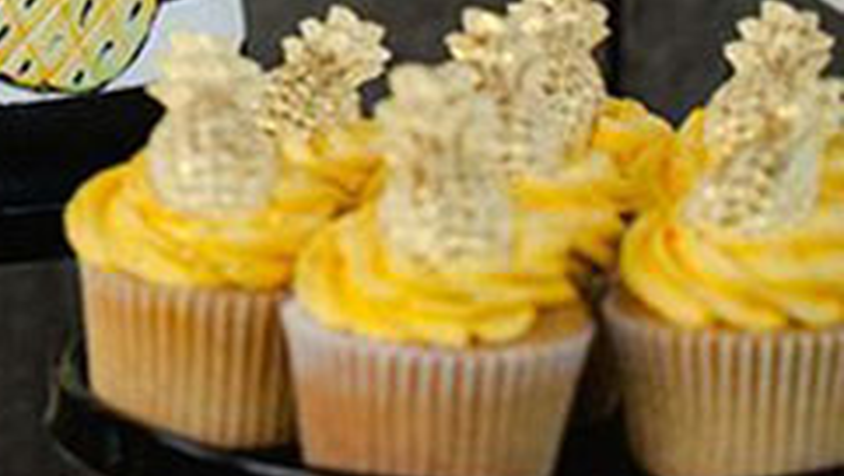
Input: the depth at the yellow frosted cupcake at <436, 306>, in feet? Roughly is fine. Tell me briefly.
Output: The camera is separated from the yellow frosted cupcake at <436, 306> by 5ft.
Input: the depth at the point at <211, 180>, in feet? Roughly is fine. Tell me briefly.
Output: The camera is separated from the point at <211, 180> by 5ft.
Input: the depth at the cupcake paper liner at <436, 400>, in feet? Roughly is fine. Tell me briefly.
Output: The camera is separated from the cupcake paper liner at <436, 400> by 5ft.
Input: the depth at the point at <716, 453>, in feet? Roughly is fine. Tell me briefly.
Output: The camera is separated from the point at <716, 453> by 5ft.
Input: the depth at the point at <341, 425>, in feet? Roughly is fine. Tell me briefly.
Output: The camera is separated from the point at <341, 425> by 5ft.
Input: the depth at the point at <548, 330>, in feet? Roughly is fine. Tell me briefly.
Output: The camera is separated from the point at <548, 330> by 5ft.
